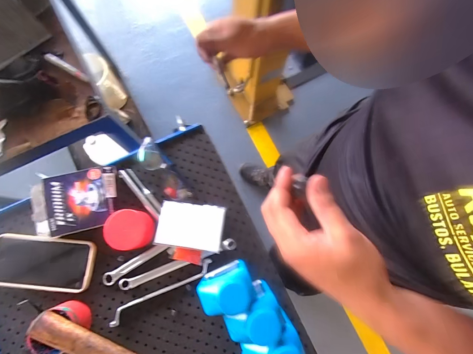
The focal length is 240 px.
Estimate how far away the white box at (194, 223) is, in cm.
42.7
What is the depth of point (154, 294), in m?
0.40
